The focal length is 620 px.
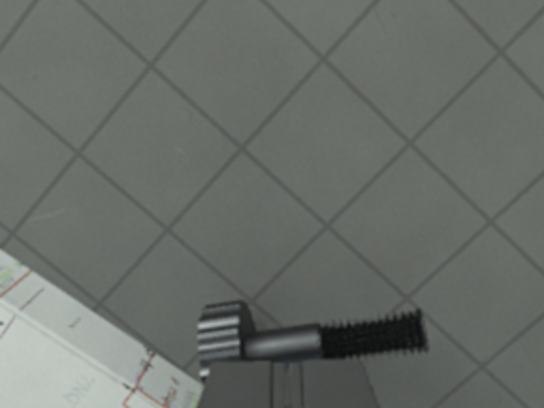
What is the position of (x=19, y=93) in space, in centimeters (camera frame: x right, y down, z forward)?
(-5.3, -2.3, 13.2)

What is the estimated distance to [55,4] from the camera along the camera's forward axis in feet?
0.417

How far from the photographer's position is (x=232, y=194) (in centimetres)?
13.5

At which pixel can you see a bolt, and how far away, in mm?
[305, 341], 126 mm

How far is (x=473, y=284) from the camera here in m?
0.136

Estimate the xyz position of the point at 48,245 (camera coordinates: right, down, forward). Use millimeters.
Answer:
(-51, 10, 141)

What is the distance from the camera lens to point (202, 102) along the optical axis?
13.0 cm

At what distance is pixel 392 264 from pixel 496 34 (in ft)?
0.171

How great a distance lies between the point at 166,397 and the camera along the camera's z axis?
5.33 inches

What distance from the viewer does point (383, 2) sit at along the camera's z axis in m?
0.122

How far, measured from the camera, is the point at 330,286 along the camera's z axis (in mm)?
139

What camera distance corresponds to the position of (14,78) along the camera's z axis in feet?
0.432
